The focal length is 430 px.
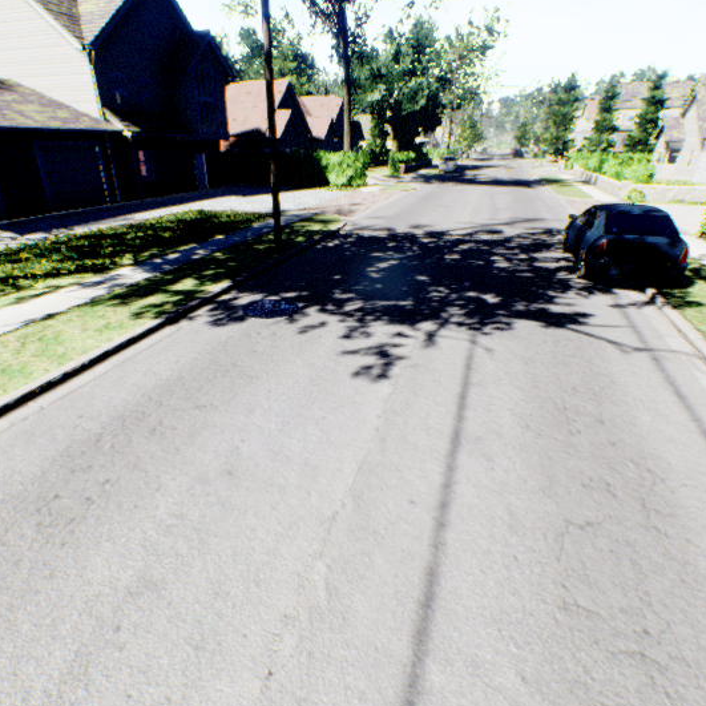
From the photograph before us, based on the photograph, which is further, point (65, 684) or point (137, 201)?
point (137, 201)

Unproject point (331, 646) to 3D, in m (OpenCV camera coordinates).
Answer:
(-0.15, 1.94, 2.87)

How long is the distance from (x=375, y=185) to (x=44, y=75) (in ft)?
66.8

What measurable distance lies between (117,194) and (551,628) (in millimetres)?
25511

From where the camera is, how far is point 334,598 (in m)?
3.16

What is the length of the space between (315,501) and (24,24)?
27547 millimetres

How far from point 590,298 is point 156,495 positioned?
9178 mm

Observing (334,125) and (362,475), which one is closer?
(362,475)

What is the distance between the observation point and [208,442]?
4697mm

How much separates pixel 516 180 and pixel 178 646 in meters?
42.3

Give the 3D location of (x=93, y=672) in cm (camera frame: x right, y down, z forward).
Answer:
(-164, 201, 267)

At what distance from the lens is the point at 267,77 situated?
10549mm

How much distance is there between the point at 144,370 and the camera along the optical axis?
6122 millimetres

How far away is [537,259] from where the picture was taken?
12.3m

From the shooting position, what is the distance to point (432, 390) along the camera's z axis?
19.1ft

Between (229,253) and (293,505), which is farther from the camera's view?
(229,253)

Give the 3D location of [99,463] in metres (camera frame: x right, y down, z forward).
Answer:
(-2.65, 1.14, 4.35)

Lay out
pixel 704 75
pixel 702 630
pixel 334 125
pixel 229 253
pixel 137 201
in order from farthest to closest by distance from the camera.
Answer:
pixel 704 75 → pixel 334 125 → pixel 137 201 → pixel 229 253 → pixel 702 630

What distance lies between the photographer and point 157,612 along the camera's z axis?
302 centimetres

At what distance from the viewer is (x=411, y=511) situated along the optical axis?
12.9ft

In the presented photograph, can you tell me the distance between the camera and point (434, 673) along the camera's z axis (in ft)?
9.07

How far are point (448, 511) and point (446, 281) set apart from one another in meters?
7.23

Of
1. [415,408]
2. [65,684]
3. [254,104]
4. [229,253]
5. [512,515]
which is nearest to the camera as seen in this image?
[65,684]
